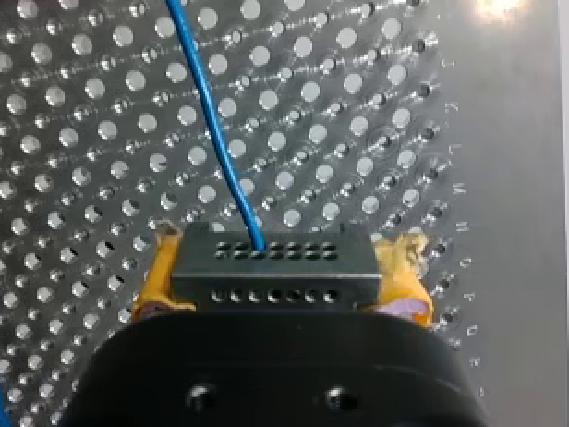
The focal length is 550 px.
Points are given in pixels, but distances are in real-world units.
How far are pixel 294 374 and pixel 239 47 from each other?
0.21 metres

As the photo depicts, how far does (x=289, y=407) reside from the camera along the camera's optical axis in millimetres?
71

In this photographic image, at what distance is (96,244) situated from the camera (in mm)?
290

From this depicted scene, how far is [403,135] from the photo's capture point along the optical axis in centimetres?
26.7

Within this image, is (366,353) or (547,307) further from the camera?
(547,307)

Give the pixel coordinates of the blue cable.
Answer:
[209, 124]

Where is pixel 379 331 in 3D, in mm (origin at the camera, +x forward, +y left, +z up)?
(83, -14, -18)

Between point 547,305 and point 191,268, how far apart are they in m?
0.24

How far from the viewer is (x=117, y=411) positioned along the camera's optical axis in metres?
0.07

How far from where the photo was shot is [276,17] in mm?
252

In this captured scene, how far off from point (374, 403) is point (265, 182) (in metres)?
0.21

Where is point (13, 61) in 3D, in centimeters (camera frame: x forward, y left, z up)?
(26.1, 12.8, 7.2)

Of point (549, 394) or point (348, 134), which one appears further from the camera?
point (549, 394)

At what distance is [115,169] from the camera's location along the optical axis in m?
0.28

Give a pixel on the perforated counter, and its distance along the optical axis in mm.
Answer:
[23,180], 279 mm

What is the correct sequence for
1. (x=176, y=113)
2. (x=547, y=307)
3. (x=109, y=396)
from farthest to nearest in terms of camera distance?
(x=547, y=307) > (x=176, y=113) > (x=109, y=396)

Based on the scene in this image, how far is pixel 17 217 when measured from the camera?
28.6cm

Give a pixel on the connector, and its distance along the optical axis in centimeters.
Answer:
(309, 263), 12.1 centimeters

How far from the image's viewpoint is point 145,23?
0.25 meters

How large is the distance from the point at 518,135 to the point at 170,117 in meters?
0.17
